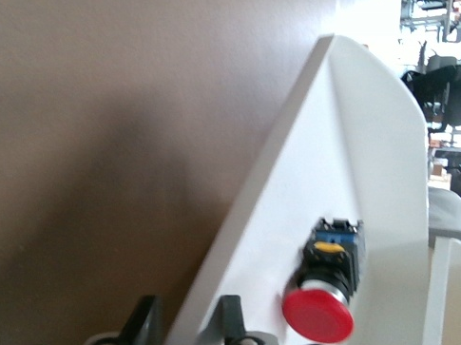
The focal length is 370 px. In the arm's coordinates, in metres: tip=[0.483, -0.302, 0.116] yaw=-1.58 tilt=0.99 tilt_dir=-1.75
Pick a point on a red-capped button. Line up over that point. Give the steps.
Red-capped button: pixel (315, 313)
Going straight down, the gripper lands at: (34, 254)
Offset right in the image ≈ 0.063 m
Offset up in the image ≈ -0.020 m
Image right, in the arm's axes = (cos(yaw), sin(yaw)) = (cos(-1.58), sin(-1.58)) = (-0.009, -1.000)
Image up, in the arm's axes = (-sin(yaw), cos(yaw)) = (1.000, -0.009)
Move = offset right × image right + offset up × image up = 0.063 × (-0.009, -1.000) + (-0.020) × (1.000, -0.009) = (-0.021, -0.063) m
Goal = tip + move = (0.483, -0.302) + (-0.021, -0.063) = (0.462, -0.365) m
Length of the move = √((-0.021)² + (-0.063)²) = 0.066 m
Lined up before the move (within 0.02 m)? 0.066 ≥ 0.02, so no
